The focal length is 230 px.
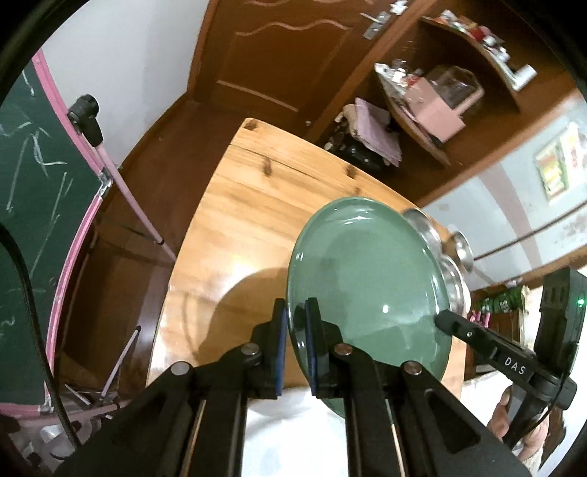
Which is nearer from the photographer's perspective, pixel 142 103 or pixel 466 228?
pixel 142 103

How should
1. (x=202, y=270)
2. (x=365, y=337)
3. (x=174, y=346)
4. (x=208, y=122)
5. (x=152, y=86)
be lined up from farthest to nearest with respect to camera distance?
(x=208, y=122)
(x=152, y=86)
(x=202, y=270)
(x=174, y=346)
(x=365, y=337)

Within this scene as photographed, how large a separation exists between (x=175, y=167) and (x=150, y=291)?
2.005 ft

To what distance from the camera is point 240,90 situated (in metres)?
1.078

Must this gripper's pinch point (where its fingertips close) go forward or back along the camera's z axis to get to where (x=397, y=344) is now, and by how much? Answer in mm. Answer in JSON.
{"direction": "forward", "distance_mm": 32}

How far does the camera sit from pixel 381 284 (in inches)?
7.00

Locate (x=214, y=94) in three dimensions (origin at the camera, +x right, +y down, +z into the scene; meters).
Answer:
(-0.484, -0.964, 1.108)

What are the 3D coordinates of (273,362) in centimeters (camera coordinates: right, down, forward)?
(-0.7, 4.3, 7.8)

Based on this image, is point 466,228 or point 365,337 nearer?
point 365,337

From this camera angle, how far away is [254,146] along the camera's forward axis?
34.2 cm

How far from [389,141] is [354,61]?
47.8cm

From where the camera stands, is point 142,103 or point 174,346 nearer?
point 174,346

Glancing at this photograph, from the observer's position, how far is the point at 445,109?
55.2 cm

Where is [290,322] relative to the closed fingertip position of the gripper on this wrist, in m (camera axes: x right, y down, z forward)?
(-0.001, 0.004, -0.014)

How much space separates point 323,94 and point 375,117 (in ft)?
1.128

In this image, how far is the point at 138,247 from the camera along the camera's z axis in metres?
0.789

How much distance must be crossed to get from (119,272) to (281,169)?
81.2 centimetres

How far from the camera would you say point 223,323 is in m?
0.239

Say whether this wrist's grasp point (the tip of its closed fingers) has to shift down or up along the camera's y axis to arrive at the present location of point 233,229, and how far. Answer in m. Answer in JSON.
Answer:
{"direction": "up", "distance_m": 0.059}

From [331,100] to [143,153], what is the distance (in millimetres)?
1073

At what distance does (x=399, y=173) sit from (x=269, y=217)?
897 mm

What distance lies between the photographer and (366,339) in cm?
15.3

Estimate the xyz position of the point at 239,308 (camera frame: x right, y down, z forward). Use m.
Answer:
(-0.061, 0.070, 0.252)

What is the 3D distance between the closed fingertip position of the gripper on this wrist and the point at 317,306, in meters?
0.021

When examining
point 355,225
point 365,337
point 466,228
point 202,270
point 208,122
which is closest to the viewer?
point 365,337

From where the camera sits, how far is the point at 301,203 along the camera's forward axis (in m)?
0.340

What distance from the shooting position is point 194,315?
0.228m
